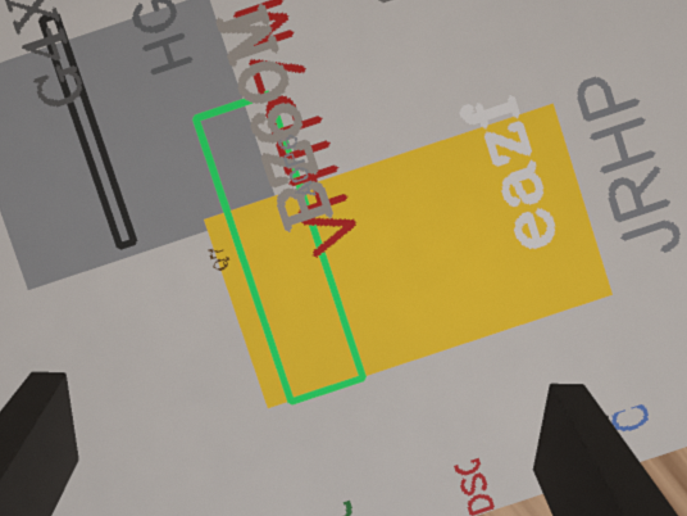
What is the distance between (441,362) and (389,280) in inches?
0.98

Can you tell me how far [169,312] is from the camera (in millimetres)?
162

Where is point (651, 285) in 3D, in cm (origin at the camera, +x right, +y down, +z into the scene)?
(7.8, 0.7, 16.8)

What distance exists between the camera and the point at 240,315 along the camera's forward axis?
0.163 m

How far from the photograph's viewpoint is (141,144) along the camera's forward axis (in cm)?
15.9

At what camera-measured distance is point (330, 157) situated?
0.161 meters

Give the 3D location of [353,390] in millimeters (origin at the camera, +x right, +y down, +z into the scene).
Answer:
(2, 34, 166)

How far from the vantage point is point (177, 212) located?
160 mm

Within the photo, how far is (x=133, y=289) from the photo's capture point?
0.161 meters

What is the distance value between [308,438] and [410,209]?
6.3 centimetres

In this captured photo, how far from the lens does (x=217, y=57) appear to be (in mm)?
158

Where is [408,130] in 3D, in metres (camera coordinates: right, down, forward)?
(0.016, -0.032, 0.162)

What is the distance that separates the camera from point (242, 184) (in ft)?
0.527

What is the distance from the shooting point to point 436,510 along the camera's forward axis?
6.65 inches
